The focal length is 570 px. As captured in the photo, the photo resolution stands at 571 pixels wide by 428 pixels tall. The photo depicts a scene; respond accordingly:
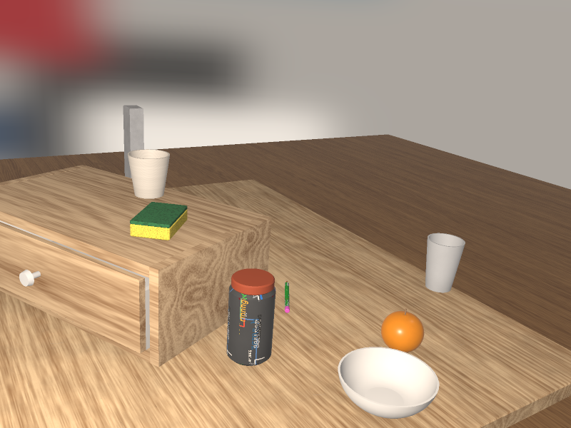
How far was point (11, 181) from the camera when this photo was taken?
1.15 m

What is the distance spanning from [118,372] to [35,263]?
25.0 centimetres

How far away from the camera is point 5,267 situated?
100.1 centimetres

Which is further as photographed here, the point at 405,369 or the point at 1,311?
the point at 1,311

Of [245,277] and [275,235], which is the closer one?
[245,277]

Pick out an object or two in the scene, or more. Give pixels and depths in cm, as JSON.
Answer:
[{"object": "bowl", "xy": [387, 381], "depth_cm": 85.8}, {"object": "pen", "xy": [287, 297], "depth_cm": 108.6}, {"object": "cup", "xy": [148, 172], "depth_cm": 108.1}]

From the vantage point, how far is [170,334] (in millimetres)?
869

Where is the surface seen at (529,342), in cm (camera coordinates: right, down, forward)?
(43.4, 22.8, 101.1)

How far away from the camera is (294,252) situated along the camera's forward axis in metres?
1.32

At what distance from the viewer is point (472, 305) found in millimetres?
1128

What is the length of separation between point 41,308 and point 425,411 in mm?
665

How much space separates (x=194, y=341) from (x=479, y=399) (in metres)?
0.45

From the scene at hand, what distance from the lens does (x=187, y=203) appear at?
1095mm

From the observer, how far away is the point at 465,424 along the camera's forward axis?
78.8 cm

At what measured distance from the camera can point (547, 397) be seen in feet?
2.86

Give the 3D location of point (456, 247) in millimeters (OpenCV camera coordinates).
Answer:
(340, 68, 1131)

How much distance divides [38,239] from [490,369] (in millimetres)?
768

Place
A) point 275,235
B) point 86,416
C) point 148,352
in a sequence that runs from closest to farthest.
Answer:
point 86,416, point 148,352, point 275,235
